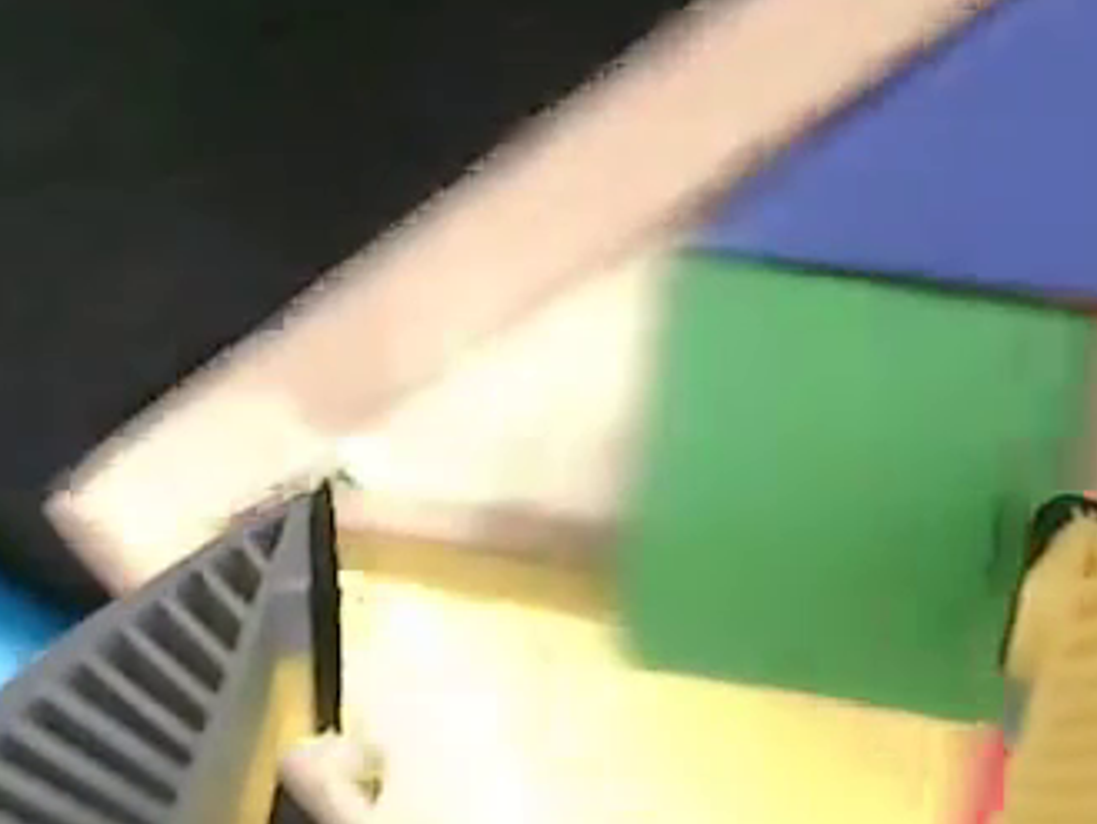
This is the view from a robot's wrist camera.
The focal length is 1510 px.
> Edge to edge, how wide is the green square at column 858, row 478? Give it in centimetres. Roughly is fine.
3cm
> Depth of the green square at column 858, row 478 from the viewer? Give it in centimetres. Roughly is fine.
13cm
